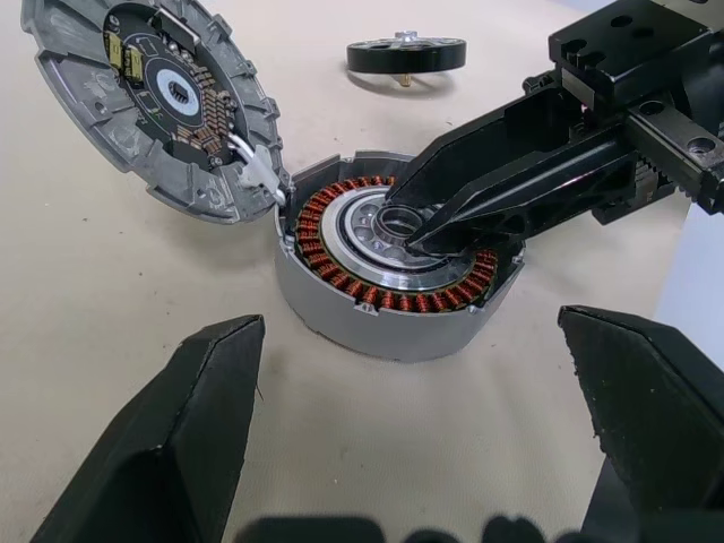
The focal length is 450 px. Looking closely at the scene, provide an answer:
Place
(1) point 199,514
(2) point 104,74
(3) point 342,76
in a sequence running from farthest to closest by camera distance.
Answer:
1. (3) point 342,76
2. (2) point 104,74
3. (1) point 199,514

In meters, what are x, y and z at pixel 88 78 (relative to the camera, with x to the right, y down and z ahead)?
(-0.055, -0.040, 0.090)

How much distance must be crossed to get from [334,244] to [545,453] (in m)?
0.085

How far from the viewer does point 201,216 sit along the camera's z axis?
0.348 ft

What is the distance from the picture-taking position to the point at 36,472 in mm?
96

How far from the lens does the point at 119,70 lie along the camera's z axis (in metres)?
0.102

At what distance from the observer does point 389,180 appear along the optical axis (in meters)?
0.166

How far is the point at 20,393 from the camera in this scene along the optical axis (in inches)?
4.20

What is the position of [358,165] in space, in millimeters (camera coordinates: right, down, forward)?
(-1, -40, 165)

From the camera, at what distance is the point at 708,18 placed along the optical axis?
11.1cm

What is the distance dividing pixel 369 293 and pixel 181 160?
5.9 cm

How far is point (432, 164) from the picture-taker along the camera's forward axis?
0.149 meters

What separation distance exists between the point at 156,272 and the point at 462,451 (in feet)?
0.347

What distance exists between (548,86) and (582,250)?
0.261 feet

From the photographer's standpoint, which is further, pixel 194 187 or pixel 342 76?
pixel 342 76

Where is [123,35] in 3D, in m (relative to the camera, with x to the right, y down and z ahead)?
(-0.058, -0.059, 0.108)

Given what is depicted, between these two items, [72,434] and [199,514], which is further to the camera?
[72,434]

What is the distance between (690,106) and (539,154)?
0.040 m

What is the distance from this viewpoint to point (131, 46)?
10.9cm

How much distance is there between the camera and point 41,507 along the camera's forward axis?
3.63 inches

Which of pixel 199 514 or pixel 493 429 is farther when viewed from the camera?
pixel 493 429

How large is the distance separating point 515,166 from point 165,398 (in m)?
0.103

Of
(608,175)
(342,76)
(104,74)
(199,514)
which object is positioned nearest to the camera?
(199,514)
